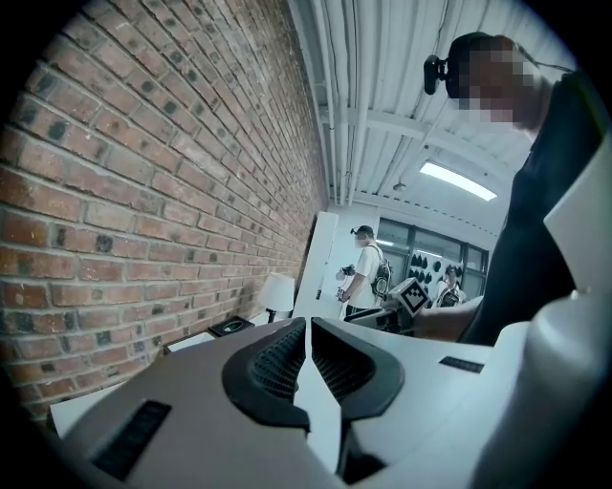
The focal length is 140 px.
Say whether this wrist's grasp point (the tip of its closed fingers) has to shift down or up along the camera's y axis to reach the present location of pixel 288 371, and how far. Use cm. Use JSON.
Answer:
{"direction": "down", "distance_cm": 3.4}

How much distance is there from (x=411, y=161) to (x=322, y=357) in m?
2.558

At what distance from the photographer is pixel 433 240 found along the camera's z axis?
304.8cm

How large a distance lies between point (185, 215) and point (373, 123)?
1843mm

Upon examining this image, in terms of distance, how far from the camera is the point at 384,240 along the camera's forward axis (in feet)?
10.546

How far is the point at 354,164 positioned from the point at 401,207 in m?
1.968

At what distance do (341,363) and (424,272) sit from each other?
4.124 m

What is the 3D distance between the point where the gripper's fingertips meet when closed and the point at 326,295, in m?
1.882

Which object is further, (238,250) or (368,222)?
(368,222)

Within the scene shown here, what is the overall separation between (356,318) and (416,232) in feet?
12.948

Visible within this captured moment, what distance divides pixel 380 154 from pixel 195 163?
2400 millimetres

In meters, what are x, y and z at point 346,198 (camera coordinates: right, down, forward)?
(0.854, -0.964, 2.869)

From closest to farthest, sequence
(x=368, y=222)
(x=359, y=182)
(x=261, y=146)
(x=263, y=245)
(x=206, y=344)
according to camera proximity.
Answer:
(x=206, y=344)
(x=261, y=146)
(x=263, y=245)
(x=359, y=182)
(x=368, y=222)

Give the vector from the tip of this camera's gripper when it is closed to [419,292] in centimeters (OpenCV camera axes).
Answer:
(24.1, 5.3, 15.0)

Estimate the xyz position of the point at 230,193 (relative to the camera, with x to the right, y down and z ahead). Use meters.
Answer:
(-0.299, -0.204, 0.522)

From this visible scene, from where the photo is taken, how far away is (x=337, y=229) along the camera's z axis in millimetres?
3026

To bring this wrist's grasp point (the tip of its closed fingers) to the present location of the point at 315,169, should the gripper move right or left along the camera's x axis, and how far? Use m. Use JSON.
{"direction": "right", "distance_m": 0.101}

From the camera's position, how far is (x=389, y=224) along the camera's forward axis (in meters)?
3.256

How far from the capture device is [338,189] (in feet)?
8.653

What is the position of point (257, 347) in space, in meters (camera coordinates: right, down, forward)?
(-0.026, 0.055, 0.065)

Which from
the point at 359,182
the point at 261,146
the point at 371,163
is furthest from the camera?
the point at 359,182

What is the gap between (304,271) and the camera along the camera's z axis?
1.949m

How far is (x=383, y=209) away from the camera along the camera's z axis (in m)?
3.033

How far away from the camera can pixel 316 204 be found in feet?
6.752

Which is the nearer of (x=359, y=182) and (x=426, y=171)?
(x=426, y=171)

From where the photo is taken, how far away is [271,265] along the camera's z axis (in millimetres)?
1048
